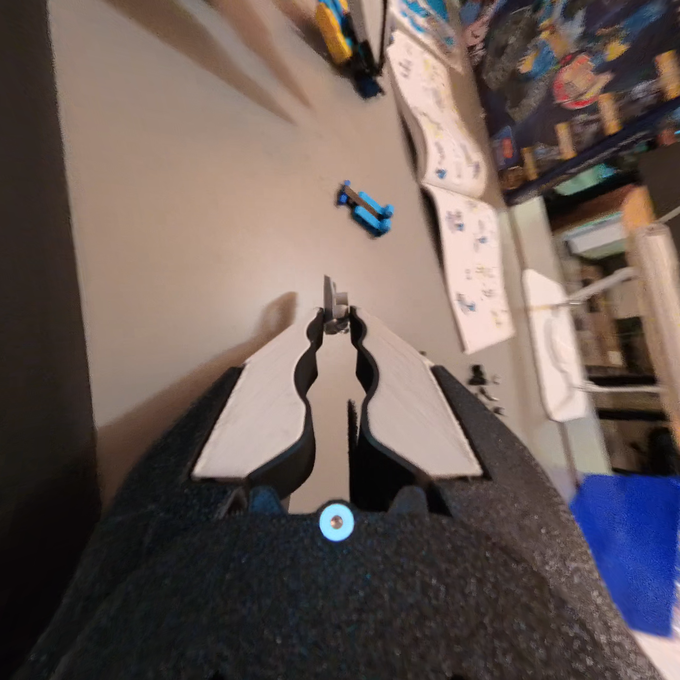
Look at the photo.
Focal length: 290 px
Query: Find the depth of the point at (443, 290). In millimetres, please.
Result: 292 mm.
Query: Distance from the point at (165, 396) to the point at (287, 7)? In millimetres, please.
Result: 306 mm.
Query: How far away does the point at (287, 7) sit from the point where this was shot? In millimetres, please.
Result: 225 mm.
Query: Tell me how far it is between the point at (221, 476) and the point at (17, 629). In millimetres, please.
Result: 91 mm.
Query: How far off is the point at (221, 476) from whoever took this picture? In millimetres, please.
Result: 63 mm.
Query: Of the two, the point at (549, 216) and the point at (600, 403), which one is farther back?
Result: The point at (600, 403).
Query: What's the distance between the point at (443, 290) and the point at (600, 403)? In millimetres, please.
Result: 3360 mm.
